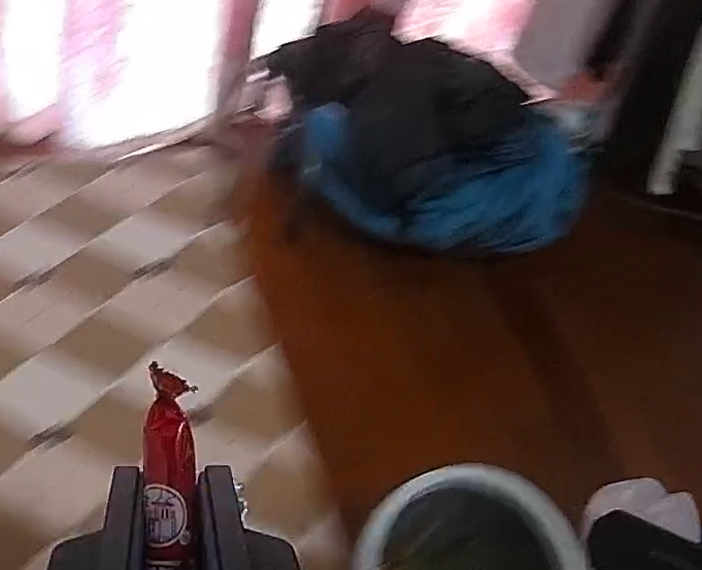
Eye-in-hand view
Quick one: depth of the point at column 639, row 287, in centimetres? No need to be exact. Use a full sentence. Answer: The point at column 639, row 287 sits 139 cm from the camera.
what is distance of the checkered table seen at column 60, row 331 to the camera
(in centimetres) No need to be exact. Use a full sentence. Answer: Measured from the camera, the checkered table seen at column 60, row 331 is 36 cm away.
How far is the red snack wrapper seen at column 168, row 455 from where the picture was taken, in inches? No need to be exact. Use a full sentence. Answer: Relative to the camera, the red snack wrapper seen at column 168, row 455 sits at a depth of 4 in.
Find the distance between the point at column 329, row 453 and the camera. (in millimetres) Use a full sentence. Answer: The estimated depth of the point at column 329, row 453 from the camera is 844 mm.
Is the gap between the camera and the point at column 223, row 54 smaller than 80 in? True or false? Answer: True
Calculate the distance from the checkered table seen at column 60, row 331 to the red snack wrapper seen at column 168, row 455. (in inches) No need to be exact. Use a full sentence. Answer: As the crow flies, the checkered table seen at column 60, row 331 to the red snack wrapper seen at column 168, row 455 is 11 in.
